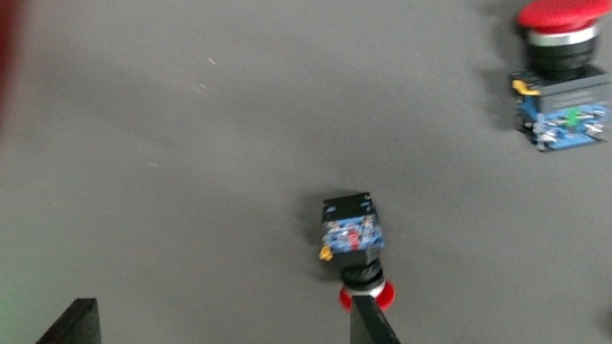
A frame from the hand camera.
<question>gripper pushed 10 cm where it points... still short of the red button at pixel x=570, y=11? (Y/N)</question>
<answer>N</answer>
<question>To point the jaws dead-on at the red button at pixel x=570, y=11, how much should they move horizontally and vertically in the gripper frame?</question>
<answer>right 16.3 cm, then up 13.0 cm</answer>
